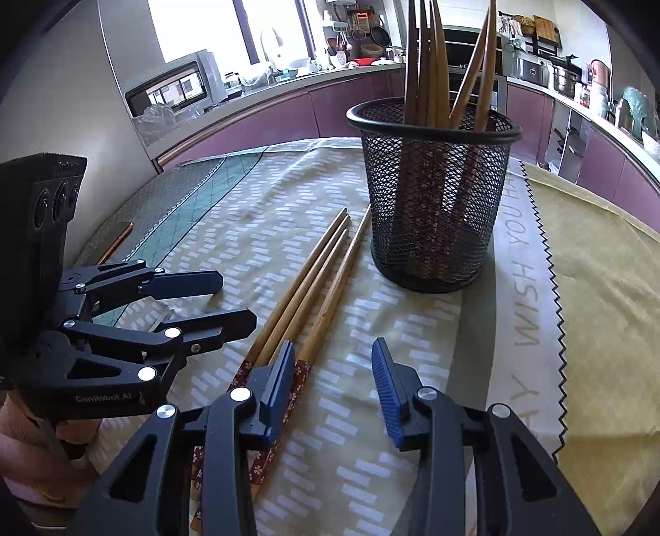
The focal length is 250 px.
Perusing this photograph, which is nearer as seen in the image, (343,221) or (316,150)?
(343,221)

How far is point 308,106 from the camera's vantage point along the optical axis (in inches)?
35.23

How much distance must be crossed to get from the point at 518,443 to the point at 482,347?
7.2 cm

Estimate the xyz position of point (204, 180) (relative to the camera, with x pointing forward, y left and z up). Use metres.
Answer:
(0.339, 0.199, 0.166)

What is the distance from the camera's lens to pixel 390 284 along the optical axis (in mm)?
153

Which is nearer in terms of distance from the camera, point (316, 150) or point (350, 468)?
point (350, 468)

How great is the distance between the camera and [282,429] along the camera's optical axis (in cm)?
10.9

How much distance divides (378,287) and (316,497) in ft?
0.402

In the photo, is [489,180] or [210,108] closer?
[489,180]

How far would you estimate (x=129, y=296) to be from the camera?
0.434 feet

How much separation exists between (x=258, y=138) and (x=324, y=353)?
861 mm

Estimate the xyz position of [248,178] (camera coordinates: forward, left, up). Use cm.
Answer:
(29.9, 10.8, 14.0)

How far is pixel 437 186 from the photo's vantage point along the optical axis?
0.310 feet

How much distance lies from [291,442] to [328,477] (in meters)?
0.025

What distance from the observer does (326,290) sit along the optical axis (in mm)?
159

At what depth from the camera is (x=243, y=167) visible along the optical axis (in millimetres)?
322

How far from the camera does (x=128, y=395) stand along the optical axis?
67mm

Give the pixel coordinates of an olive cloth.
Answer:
[606,289]
